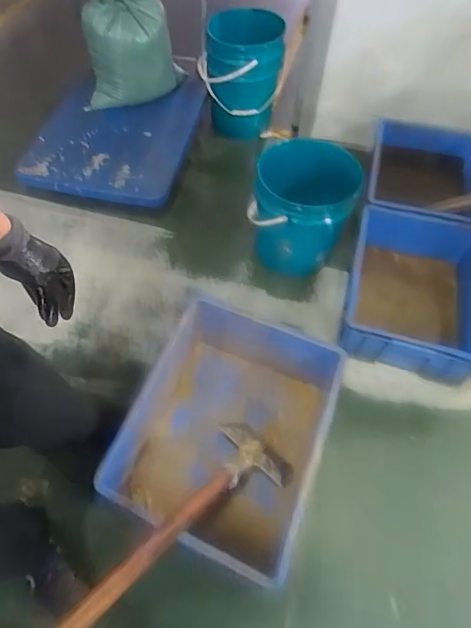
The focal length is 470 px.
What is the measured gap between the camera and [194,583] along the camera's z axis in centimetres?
115.8

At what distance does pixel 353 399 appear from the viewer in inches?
56.68

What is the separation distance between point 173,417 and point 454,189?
4.538 ft

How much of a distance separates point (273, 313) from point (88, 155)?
86.7cm

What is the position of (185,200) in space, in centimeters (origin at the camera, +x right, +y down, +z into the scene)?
(-20.6, -46.7, 179.1)

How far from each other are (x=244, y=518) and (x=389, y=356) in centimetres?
58.7

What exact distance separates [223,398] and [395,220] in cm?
82.3

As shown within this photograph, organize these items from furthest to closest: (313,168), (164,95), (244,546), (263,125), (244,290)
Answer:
1. (263,125)
2. (164,95)
3. (244,290)
4. (313,168)
5. (244,546)

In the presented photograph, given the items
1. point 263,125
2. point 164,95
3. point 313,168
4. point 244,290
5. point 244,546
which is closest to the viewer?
point 244,546

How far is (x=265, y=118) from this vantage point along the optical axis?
6.530ft

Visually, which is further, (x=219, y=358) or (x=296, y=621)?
(x=219, y=358)

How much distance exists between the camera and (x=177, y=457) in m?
1.237

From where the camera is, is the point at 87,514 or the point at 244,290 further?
the point at 244,290

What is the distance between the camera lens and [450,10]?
1577 millimetres

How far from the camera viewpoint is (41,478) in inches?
48.88

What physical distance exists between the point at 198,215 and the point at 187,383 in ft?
2.292

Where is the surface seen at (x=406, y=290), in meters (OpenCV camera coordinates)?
(0.573, -0.114, 1.728)

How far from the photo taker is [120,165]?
1580 mm

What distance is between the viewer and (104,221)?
5.430 feet

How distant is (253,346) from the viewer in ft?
4.444

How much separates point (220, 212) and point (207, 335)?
1.910ft

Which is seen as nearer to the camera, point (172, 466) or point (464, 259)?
point (172, 466)

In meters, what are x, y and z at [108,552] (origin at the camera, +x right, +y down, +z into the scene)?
(-0.305, 0.528, 1.147)
